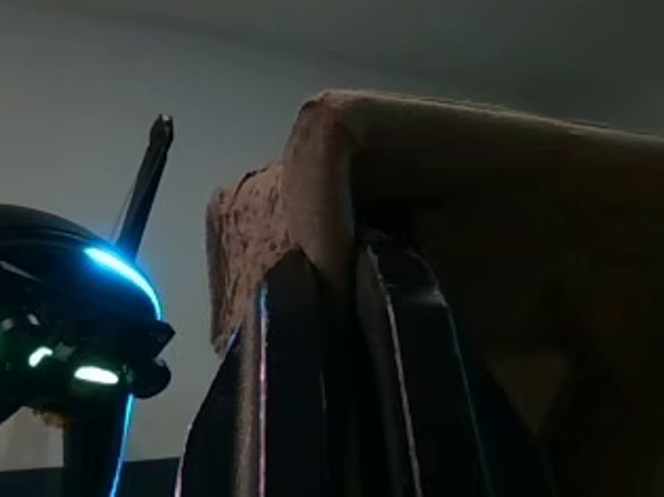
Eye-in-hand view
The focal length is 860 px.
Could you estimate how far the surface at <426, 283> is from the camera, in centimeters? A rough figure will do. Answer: It's about 9cm away.
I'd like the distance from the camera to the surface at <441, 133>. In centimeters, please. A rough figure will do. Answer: Depth: 11cm.
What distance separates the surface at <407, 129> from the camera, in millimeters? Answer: It's 104mm away.
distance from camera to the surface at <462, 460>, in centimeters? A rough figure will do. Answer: It's roughly 7cm from the lens.
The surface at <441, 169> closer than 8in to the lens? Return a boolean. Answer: true
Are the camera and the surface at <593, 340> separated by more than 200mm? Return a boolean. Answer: false
